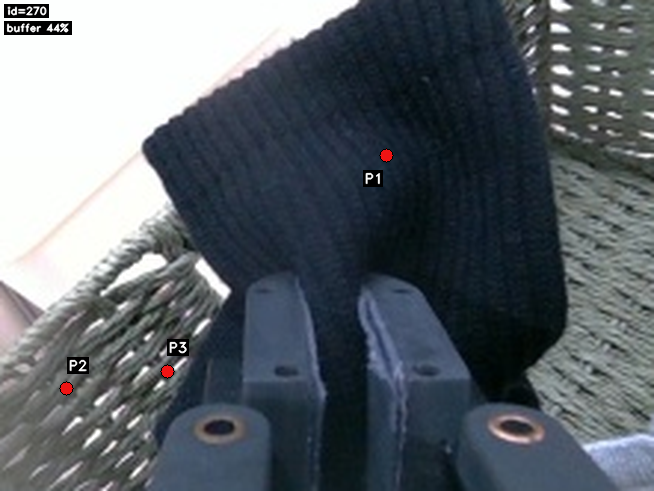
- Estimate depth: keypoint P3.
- Depth: 8.0 in.
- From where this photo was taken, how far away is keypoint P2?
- It's roughly 7.0 in from the lens.
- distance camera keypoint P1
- Somewhere near 4.4 in.
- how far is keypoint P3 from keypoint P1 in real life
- It comes to 4.9 in.
